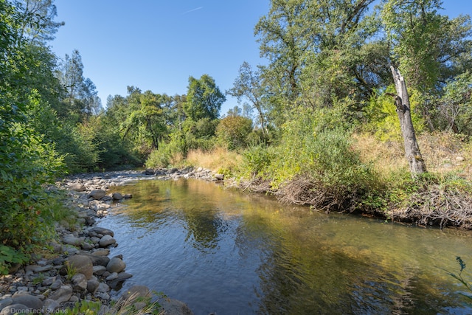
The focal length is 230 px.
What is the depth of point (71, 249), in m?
4.125
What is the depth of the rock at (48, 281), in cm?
287.6
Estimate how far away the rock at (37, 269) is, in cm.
314.8
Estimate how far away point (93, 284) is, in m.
3.191
